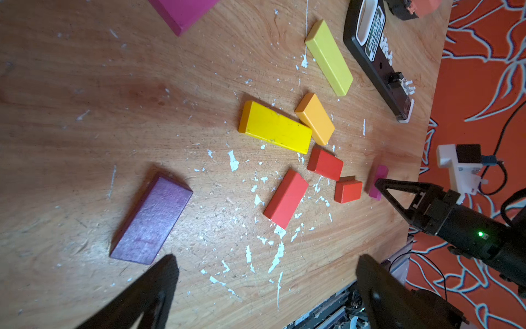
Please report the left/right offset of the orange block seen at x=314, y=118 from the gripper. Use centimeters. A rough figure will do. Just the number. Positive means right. 6
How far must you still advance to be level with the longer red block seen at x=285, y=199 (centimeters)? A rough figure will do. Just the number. 11
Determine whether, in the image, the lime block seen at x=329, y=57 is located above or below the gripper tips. above
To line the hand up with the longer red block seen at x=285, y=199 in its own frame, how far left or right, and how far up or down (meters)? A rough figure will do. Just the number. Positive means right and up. (0.02, -0.05)
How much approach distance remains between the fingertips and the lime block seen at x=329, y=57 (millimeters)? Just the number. 188
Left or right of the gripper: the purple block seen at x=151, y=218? left
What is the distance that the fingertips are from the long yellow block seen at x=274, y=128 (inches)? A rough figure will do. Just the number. 5
